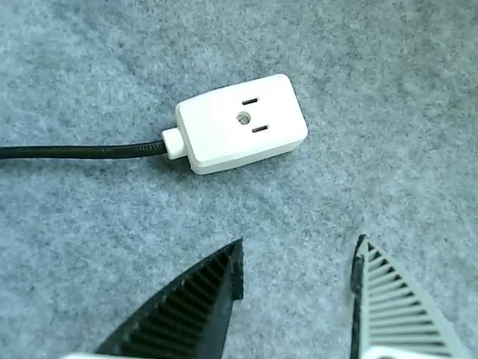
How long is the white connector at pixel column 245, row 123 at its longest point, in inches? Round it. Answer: I'd say 2 inches.
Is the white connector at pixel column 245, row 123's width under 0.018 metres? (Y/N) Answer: N.
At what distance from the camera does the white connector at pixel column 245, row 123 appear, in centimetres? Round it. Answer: It's about 15 centimetres away.
